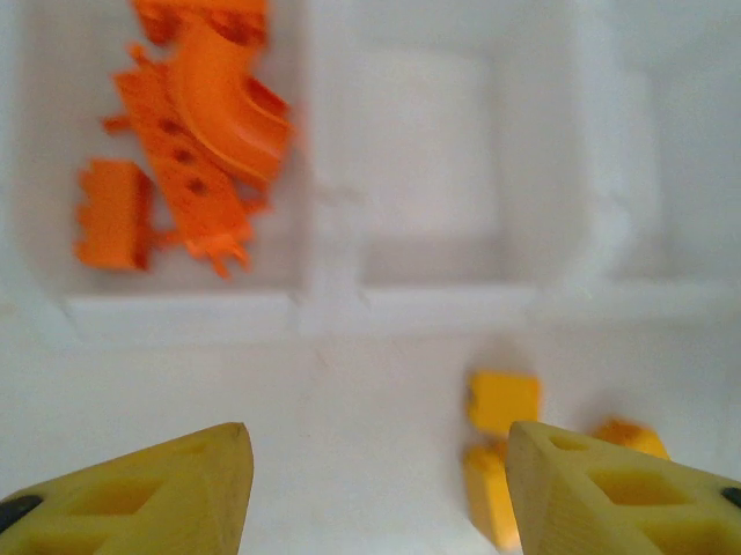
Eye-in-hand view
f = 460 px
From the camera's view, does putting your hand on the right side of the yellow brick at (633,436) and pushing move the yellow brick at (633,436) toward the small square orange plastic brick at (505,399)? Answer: yes
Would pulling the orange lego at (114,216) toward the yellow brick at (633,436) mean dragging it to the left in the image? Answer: no
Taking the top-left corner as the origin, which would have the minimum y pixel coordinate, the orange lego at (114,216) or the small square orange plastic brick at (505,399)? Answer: the orange lego
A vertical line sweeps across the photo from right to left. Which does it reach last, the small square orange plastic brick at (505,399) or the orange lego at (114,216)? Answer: the orange lego
